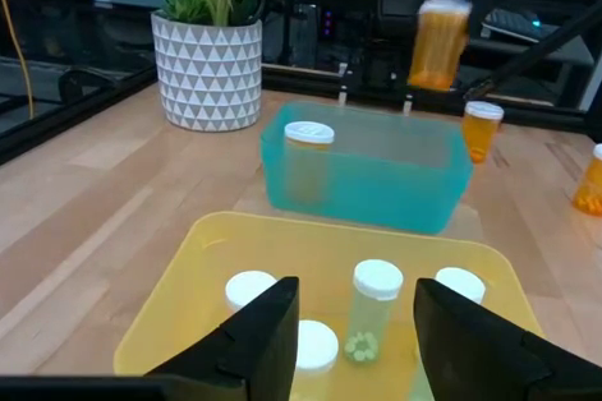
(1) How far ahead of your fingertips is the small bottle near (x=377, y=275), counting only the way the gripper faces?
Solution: about 0.11 metres
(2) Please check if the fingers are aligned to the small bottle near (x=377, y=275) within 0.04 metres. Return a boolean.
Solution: false
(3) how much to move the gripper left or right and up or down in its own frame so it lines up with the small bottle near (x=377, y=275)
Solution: right: 0.02 metres, then down: 0.05 metres
